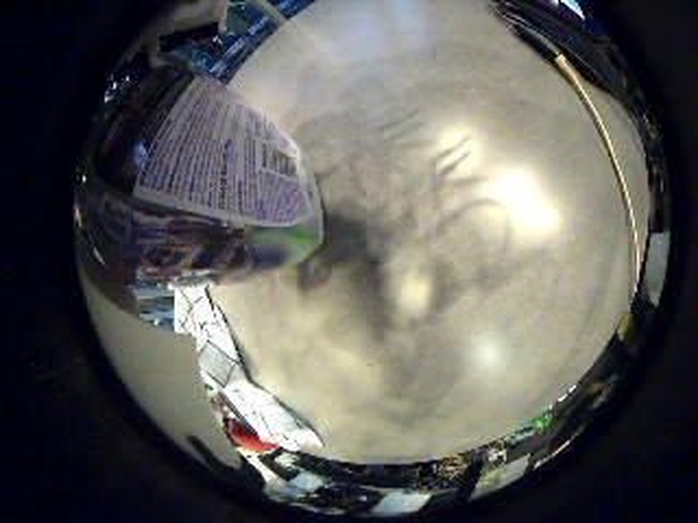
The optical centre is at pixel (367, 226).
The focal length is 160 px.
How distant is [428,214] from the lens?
9.6cm

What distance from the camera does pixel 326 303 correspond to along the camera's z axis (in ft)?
0.38

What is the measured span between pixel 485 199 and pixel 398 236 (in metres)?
0.06

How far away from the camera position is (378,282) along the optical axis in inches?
4.03

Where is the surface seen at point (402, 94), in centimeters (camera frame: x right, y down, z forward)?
(2.5, -9.8, 11.0)

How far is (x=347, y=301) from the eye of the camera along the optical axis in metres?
0.11

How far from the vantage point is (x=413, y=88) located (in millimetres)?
107

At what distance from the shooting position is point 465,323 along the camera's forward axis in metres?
0.08

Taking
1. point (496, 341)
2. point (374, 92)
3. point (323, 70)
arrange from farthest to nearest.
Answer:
point (323, 70)
point (374, 92)
point (496, 341)

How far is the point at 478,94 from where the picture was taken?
0.291ft

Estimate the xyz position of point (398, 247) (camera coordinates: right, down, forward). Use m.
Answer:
(0.017, 0.018, 0.101)

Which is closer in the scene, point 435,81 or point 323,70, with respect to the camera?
point 435,81

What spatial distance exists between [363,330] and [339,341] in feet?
0.09

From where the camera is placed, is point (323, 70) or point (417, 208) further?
point (323, 70)

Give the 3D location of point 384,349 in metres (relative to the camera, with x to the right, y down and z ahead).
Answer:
(0.010, 0.093, 0.095)

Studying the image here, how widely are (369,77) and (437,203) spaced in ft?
0.43

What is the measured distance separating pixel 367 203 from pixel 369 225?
0.01m

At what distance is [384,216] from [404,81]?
0.12m

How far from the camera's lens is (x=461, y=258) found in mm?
87

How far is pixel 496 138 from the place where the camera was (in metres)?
0.08

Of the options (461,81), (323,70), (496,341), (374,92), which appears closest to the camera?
(496,341)

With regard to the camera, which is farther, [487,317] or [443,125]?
[443,125]

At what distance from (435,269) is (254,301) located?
192mm
